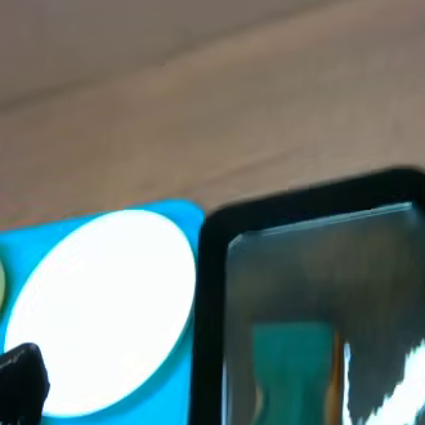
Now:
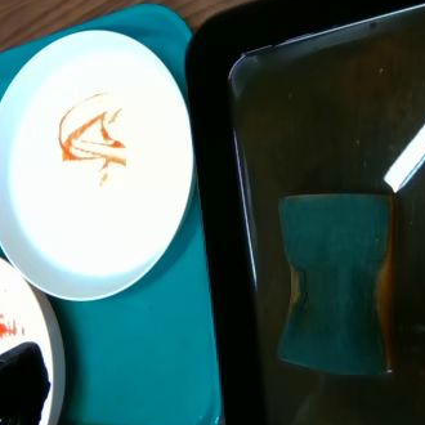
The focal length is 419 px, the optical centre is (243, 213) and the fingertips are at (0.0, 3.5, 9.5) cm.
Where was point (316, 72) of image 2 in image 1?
[288, 248]
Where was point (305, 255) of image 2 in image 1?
[269, 370]
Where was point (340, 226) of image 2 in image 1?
[297, 345]
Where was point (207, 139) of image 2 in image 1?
[207, 286]
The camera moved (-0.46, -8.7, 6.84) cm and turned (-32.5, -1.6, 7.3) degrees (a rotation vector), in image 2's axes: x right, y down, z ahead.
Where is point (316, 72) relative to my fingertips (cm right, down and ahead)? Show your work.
In image 1: (288, 248)
Lens distortion: small
With the camera's turn undone = (288, 248) rotated by (32.5, 1.6, -7.3) degrees = (295, -15)
Parallax in y = -15 - 72 = -87 px
Pixels from centre = -15 - 213 = -228 px
Depth = (focal length · move down - pixels from centre · move ahead) / parallax = (419 · (-8.7) - (-228) · 6.84) / (-87) = (-3645.3 - (-1559.52)) / (-87) = -2085.78 / (-87) = 24.0 cm
Right of the camera = (x - centre x) · depth / focal length = (316 - 243) · 24.0 / 419 = 4.2 cm
Down from the camera = (y - centre y) · depth / focal length = (72 - 213) · 24.0 / 419 = -8.1 cm
From the fingertips = (right, down, depth) - fingertips = (4.2, -8.1, 24.0) - (0.0, 3.5, 9.5) = (4.2, -11.6, 14.5) cm
If I closed now, would that point be between the fingertips? no
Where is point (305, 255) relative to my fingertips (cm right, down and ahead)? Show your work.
In image 1: (269, 370)
Lens distortion: small
With the camera's turn undone = (269, 370) rotated by (32.5, 1.6, -7.3) degrees = (284, 120)
Parallax in y = 120 - 255 = -135 px
Pixels from centre = 120 - 213 = -93 px
Depth = (focal length · move down - pixels from centre · move ahead) / parallax = (419 · (-8.7) - (-93) · 6.84) / (-135) = (-3645.3 - (-636.12)) / (-135) = -3009.18 / (-135) = 22.3 cm
Right of the camera = (x - centre x) · depth / focal length = (305 - 243) · 22.3 / 419 = 3.3 cm
Down from the camera = (y - centre y) · depth / focal length = (255 - 213) · 22.3 / 419 = 2.2 cm
From the fingertips = (right, down, depth) - fingertips = (3.3, 2.2, 22.3) - (0.0, 3.5, 9.5) = (3.3, -1.3, 12.8) cm
If I closed now, would that point be between the fingertips? no
